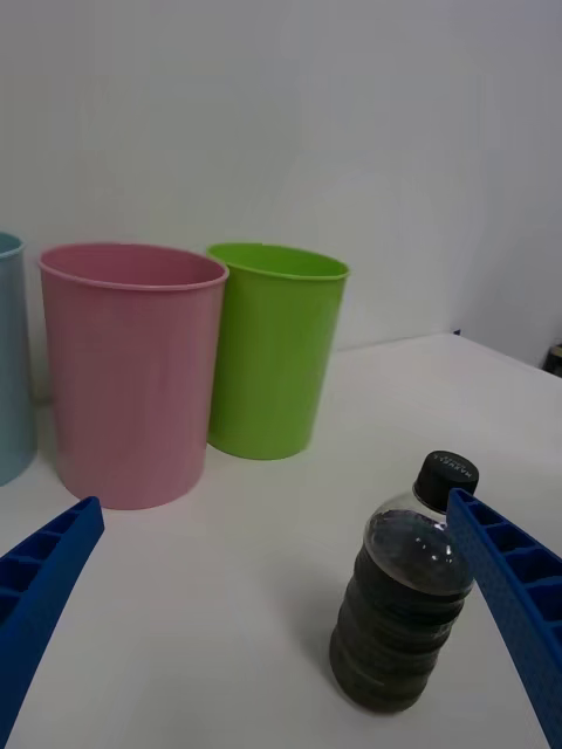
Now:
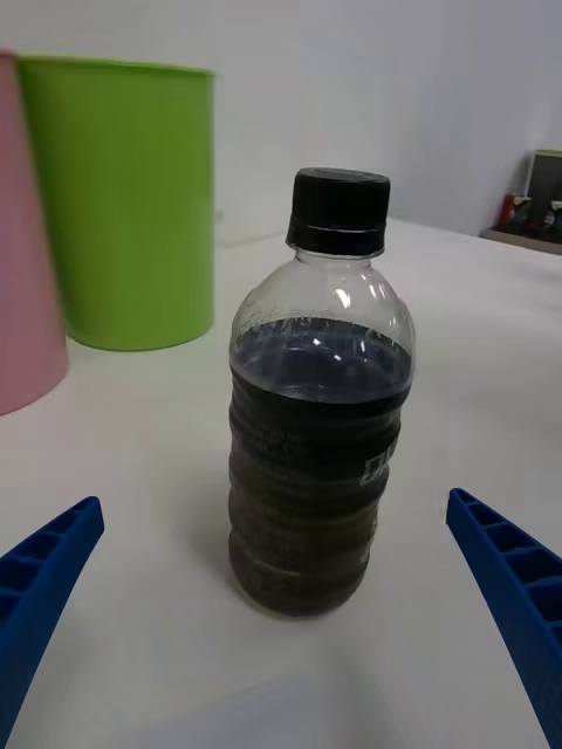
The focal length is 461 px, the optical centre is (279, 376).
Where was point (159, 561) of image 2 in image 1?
[280, 648]
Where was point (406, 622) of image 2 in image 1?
[448, 734]
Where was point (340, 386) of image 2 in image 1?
[434, 585]
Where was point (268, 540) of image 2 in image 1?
[367, 657]
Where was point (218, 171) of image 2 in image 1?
hidden
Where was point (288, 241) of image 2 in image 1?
[415, 492]
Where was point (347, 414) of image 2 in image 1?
[435, 600]
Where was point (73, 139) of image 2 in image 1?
[248, 317]
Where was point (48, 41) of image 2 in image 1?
[224, 212]
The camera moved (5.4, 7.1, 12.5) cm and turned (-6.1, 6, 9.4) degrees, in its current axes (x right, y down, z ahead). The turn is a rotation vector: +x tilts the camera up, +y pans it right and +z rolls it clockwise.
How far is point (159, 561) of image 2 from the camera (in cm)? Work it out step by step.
In image 1: (280, 648)
Lens distortion: small
Without the rotation = (280, 648) rotated by (6.1, -6, -9.4) degrees = (271, 586)
Disparity in x = 271 − 159 = 112 px
Pixels from centre = 271 − 279 = -8 px
Depth = (focal length × move right − pixels from centre × move ahead) ÷ disparity = (461 × 5.4 − (-8) × 12.5) ÷ 112 = (2489.4 − (-100)) ÷ 112 = 2589.4 ÷ 112 = 23.1 cm
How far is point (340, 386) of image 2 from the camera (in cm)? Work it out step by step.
In image 1: (434, 585)
Lens distortion: small
Without the rotation = (434, 585) rotated by (6.1, -6, -9.4) degrees = (403, 501)
Disparity in y = 501 − 386 = 115 px
Pixels from centre = 501 − 376 = 125 px
Depth = (focal length × move down − pixels from centre × move ahead) ÷ disparity = (461 × 7.1 − 125 × 12.5) ÷ 115 = (3273.1 − 1562.5) ÷ 115 = 1710.6 ÷ 115 = 14.9 cm
